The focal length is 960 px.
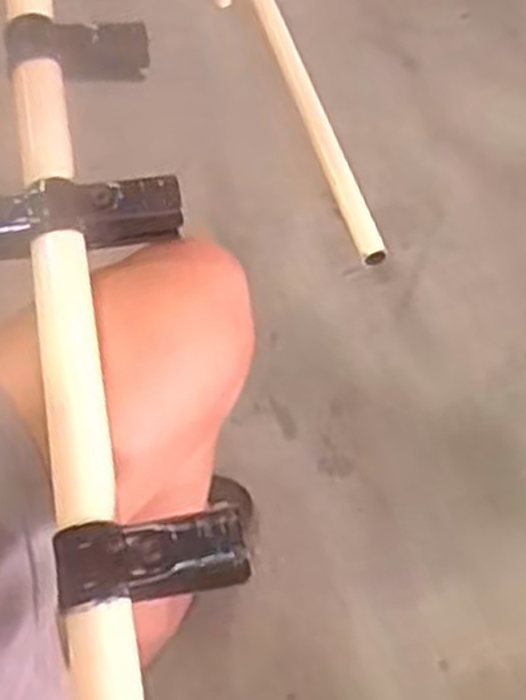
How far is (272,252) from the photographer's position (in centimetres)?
117.5

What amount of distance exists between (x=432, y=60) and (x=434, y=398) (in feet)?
1.838

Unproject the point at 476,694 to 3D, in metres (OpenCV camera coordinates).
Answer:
(0.195, 0.314, 0.929)

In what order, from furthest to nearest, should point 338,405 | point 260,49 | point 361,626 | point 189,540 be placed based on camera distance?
point 260,49 → point 338,405 → point 361,626 → point 189,540

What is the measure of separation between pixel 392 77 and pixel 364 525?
2.224 feet

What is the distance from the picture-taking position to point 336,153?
120.7 centimetres

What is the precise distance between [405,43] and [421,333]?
1.675 feet

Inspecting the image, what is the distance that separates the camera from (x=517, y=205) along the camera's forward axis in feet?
4.020

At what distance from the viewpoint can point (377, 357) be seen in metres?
1.105

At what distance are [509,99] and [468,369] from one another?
0.444m

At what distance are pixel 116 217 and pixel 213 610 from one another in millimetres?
561

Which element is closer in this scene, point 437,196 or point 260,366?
point 260,366

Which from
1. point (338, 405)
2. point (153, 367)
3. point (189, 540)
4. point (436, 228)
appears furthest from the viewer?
point (436, 228)

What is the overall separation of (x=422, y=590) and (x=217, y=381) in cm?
55.2

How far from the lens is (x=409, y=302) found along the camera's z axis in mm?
1148

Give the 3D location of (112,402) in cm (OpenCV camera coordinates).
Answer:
(-7.4, 2.6, 47.2)

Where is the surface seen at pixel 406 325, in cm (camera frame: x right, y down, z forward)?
(16.7, -3.0, 113.2)

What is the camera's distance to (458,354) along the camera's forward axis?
1116mm

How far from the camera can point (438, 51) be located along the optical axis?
138.1cm

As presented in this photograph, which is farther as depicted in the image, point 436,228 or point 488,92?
point 488,92

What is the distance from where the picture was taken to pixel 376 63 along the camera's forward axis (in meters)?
1.376

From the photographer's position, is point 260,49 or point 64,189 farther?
point 260,49

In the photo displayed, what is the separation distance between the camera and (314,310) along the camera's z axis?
1128 millimetres
